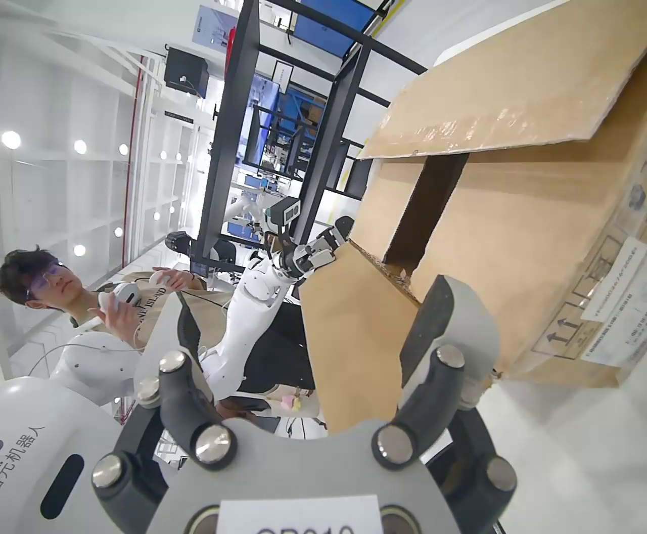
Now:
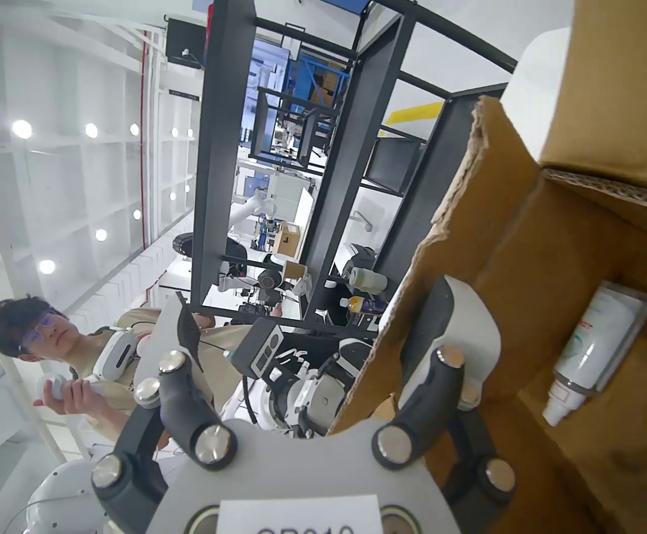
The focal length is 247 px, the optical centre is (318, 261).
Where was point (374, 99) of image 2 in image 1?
[342, 101]
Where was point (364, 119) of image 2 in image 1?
[335, 116]
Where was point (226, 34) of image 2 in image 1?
[242, 52]
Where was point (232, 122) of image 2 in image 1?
[238, 118]
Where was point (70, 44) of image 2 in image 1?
[69, 66]
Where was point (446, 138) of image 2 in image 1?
hidden
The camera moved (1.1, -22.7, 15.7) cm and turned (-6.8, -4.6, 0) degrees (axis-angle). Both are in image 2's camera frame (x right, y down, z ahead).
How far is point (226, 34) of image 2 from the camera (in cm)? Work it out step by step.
Same point in image 1: (242, 52)
Lens distortion: too large to triangulate
Estimated depth ≈ 43.7 cm
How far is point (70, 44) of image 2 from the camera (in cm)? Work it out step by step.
Same point in image 1: (69, 66)
Lens distortion: too large to triangulate
Estimated depth ≈ 260.3 cm
